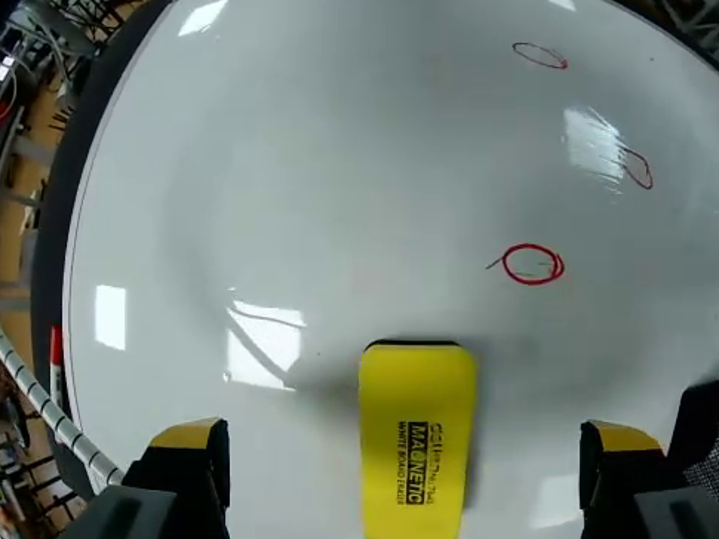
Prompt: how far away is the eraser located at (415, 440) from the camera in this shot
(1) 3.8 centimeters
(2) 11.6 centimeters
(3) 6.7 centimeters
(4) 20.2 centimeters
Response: (2)

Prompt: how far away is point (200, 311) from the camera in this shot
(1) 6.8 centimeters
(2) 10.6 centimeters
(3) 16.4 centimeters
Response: (3)

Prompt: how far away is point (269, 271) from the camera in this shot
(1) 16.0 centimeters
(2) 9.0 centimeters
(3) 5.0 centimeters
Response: (1)

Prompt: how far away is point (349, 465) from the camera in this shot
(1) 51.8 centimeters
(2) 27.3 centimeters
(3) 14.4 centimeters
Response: (3)

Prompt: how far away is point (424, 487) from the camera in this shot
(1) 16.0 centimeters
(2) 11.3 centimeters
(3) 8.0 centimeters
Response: (2)

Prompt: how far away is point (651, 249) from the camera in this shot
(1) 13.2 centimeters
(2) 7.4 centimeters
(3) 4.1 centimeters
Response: (1)

